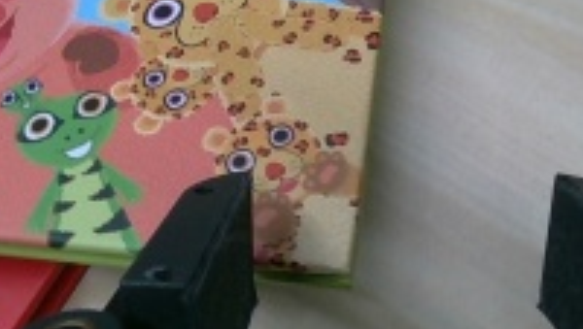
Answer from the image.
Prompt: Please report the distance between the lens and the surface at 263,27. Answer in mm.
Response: 104

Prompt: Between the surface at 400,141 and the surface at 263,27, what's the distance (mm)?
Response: 53

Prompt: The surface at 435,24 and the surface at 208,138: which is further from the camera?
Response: surface at 435,24

